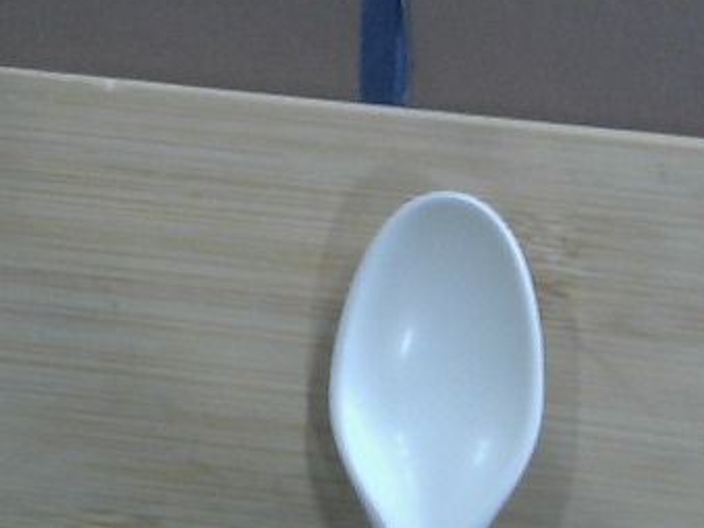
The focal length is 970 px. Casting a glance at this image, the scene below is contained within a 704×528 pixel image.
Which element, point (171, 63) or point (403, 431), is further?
point (171, 63)

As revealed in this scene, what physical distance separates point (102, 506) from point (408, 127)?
0.268ft

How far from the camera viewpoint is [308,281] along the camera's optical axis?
16.4cm

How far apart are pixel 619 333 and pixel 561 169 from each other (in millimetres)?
29

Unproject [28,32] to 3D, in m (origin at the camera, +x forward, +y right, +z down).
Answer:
(0.186, -0.062, -0.045)

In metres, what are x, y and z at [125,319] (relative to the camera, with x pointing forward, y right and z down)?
(0.166, -0.038, 0.009)

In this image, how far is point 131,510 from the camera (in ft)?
0.534

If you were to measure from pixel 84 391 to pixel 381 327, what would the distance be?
0.052 meters

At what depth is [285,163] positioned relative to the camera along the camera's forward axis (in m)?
0.166

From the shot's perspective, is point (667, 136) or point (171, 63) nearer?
point (667, 136)

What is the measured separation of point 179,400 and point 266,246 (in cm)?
3.0

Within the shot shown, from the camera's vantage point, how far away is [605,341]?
0.525 ft

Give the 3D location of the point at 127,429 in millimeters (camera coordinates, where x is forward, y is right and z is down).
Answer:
(164, -38, 28)

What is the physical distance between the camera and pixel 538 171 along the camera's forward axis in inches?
6.41

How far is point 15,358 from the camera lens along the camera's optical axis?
0.545 feet

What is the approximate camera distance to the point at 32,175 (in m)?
0.169

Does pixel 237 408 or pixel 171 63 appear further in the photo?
pixel 171 63

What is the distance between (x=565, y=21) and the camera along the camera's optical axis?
0.590 ft

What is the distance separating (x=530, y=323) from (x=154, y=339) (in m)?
0.063

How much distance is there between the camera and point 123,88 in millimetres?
169

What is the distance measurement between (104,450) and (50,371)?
1.6cm
